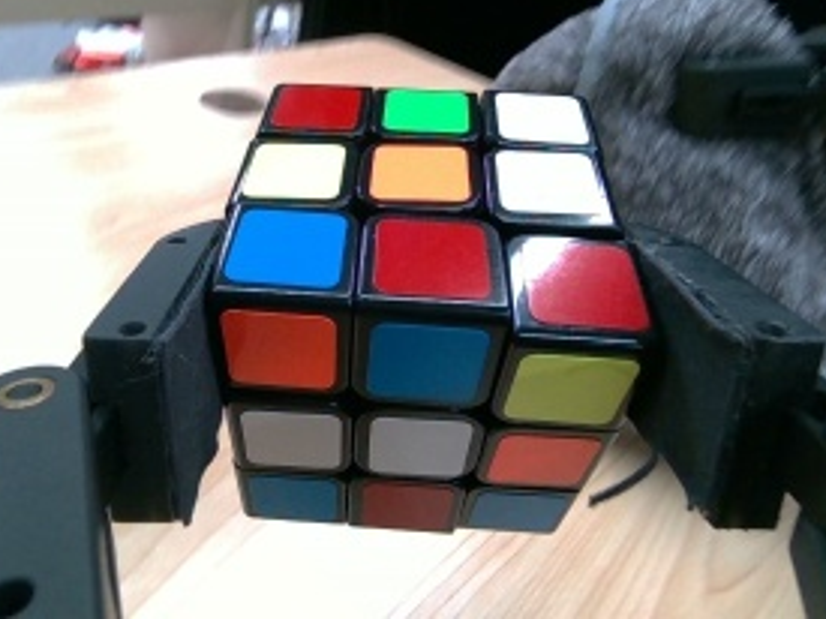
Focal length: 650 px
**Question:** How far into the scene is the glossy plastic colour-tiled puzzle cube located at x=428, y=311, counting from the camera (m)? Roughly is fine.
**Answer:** About 0.08 m from the camera.

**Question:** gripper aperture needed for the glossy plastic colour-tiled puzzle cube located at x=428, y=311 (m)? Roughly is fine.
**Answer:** 0.05 m wide.

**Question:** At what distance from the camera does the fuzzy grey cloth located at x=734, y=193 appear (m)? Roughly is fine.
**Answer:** 0.22 m from the camera.

